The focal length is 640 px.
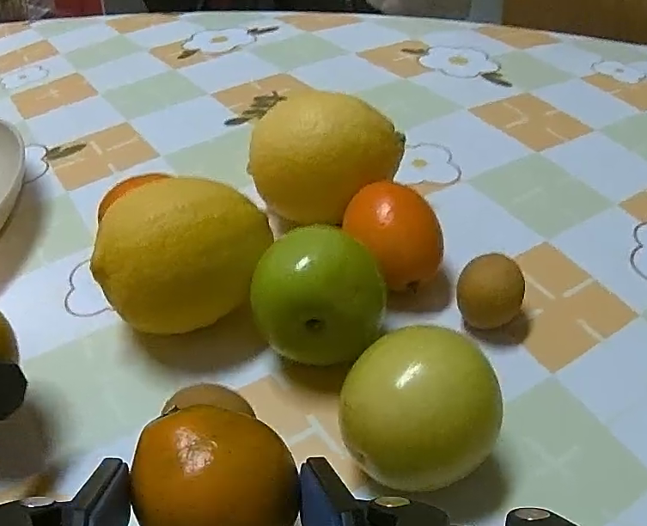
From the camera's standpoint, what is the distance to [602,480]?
187mm

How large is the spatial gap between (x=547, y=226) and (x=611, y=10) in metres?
0.408

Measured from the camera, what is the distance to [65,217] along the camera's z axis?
303mm

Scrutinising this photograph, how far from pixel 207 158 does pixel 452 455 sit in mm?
224

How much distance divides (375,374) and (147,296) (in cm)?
8.3

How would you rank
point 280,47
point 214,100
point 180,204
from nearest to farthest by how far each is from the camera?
point 180,204 < point 214,100 < point 280,47

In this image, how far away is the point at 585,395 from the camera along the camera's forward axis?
21.2 centimetres

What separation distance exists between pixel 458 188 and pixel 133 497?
226 mm

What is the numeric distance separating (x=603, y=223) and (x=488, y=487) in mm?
156

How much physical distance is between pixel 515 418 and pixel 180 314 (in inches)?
4.73

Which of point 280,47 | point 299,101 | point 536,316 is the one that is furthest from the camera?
point 280,47

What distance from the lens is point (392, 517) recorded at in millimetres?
97

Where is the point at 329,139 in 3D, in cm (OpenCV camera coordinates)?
(0.3, -4.9, 25.3)

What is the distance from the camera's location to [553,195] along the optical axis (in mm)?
303

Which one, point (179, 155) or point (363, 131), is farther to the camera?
point (179, 155)

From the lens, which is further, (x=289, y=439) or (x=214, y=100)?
(x=214, y=100)

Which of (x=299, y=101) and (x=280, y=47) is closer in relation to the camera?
(x=299, y=101)

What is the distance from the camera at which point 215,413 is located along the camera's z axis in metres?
0.138

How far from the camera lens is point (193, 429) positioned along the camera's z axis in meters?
0.132

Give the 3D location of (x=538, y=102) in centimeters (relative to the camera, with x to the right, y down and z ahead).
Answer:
(13.7, -10.1, 38.0)

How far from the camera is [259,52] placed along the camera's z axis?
447 mm

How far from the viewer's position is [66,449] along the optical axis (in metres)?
0.201

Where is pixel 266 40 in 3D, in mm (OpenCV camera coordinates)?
(-39, -169, 467)
